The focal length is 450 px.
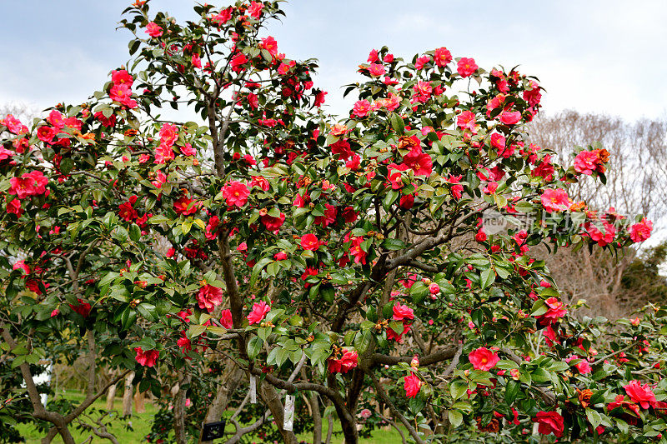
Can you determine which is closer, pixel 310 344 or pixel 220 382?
pixel 310 344

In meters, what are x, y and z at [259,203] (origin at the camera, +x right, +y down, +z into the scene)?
(-0.27, -0.07, 1.65)

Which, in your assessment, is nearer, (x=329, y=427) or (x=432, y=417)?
(x=329, y=427)

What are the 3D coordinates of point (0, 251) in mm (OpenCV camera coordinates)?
(-1718, 155, 2297)

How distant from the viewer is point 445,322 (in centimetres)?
381

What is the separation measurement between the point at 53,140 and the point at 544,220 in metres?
1.85

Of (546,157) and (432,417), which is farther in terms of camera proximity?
(432,417)

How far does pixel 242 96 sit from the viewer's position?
2492 mm

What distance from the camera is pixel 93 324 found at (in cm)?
187

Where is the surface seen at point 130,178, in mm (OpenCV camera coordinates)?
(-839, -179, 1840)

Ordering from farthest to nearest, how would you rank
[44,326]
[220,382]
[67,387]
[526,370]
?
[67,387] → [220,382] → [44,326] → [526,370]

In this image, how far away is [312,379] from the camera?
3.46 metres

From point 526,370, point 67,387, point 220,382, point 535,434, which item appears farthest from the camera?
point 67,387

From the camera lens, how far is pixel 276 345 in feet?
4.97

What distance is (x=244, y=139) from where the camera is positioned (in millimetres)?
2580

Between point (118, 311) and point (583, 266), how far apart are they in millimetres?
13590

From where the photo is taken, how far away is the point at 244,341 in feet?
5.95

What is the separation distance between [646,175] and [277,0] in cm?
1522

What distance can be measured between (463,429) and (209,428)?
179 centimetres

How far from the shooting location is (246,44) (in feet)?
7.50

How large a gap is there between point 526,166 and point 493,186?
26cm

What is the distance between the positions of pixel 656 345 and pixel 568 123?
12.5 metres

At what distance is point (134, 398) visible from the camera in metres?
10.3
